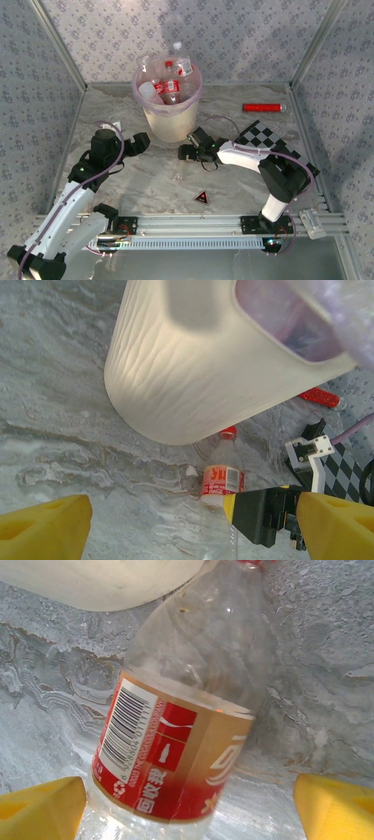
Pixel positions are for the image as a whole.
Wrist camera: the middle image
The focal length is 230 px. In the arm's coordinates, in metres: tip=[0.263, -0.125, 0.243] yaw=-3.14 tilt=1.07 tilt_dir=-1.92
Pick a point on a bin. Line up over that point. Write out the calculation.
Bin: at (175, 379)
Spot straight below the gripper: (90, 534)
Error right in the image: about 0.025 m
Error up in the image: about 0.129 m
Image right, in the arm's axes = (cos(yaw), sin(yaw)) = (cos(-3.14), sin(-3.14)) = (-1.000, -0.002)
Image up, in the arm's axes = (-sin(yaw), cos(yaw)) = (0.002, -1.000)
Move = error right * image right + error up * image up = 0.025 * (-1.000, -0.002) + 0.129 * (0.002, -1.000) = (-0.025, -0.129) m
Target = tip + move = (0.263, -0.125) + (-0.025, -0.129) = (0.238, -0.254) m
Length of the move = sqrt((-0.025)^2 + (-0.129)^2) = 0.131 m
Already lined up (within 0.02 m)? 0.131 >= 0.02, so no
